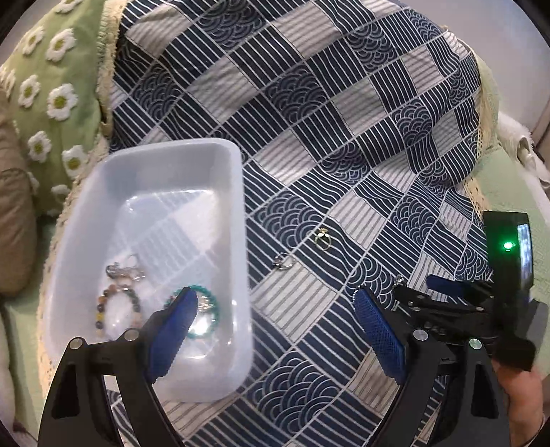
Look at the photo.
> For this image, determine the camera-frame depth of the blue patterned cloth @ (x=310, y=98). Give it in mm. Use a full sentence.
Looking through the camera, the blue patterned cloth @ (x=310, y=98) is about 281 millimetres away.
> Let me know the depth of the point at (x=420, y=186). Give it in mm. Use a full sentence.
From where the picture was taken, the point at (x=420, y=186) is about 339 millimetres away.
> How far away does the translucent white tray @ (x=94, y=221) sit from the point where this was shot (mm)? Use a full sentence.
Seen from the camera, the translucent white tray @ (x=94, y=221) lies at a depth of 211 millimetres.
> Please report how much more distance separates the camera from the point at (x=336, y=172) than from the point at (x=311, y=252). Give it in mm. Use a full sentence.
The camera's distance to the point at (x=336, y=172) is greater than its distance to the point at (x=311, y=252) by 90 millimetres.
